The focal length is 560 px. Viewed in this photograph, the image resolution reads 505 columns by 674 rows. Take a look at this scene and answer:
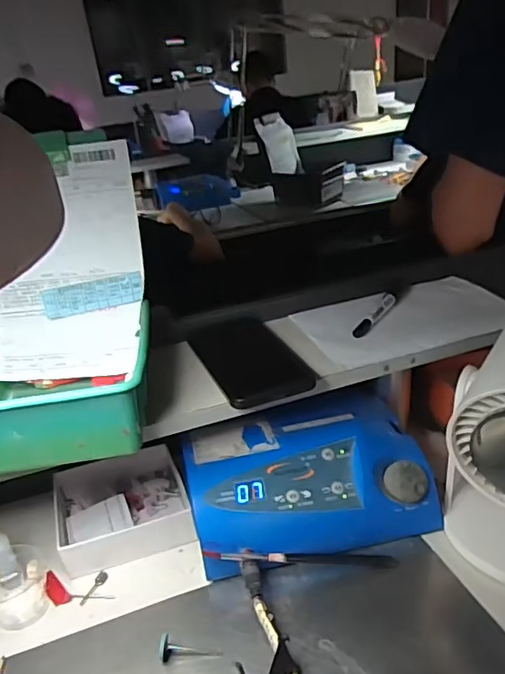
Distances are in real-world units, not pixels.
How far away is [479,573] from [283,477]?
18.7 centimetres

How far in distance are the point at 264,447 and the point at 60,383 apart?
208mm

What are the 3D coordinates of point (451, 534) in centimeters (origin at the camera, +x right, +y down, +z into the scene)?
(18.3, 18.1, 48.6)

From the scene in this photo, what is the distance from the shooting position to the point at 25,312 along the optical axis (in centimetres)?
54.4

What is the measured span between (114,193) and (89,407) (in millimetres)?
224

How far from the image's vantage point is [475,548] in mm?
471

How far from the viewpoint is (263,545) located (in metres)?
0.46

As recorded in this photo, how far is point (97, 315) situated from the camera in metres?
0.55

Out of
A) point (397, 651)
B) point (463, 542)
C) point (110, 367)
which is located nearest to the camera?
point (397, 651)

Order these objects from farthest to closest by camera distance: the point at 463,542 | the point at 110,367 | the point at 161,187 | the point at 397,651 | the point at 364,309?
the point at 161,187 > the point at 364,309 > the point at 110,367 > the point at 463,542 > the point at 397,651

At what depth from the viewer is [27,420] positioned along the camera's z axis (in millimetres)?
404

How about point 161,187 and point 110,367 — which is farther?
point 161,187

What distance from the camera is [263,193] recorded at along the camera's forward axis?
203.9 cm

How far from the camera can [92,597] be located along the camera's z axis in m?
0.47

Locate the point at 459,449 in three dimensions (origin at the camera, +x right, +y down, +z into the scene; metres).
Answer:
(0.173, 0.095, 0.456)

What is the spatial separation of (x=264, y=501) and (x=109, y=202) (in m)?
0.30

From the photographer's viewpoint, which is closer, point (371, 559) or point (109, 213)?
point (371, 559)

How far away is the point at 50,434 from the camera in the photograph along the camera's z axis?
41.2 centimetres

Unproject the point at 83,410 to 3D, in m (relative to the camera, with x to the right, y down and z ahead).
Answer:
(-0.123, 0.055, 0.407)

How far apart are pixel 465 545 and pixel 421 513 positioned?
4.8 cm

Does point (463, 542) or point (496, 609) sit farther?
point (463, 542)

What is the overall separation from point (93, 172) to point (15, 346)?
0.573 feet

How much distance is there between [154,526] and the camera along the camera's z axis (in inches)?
20.41
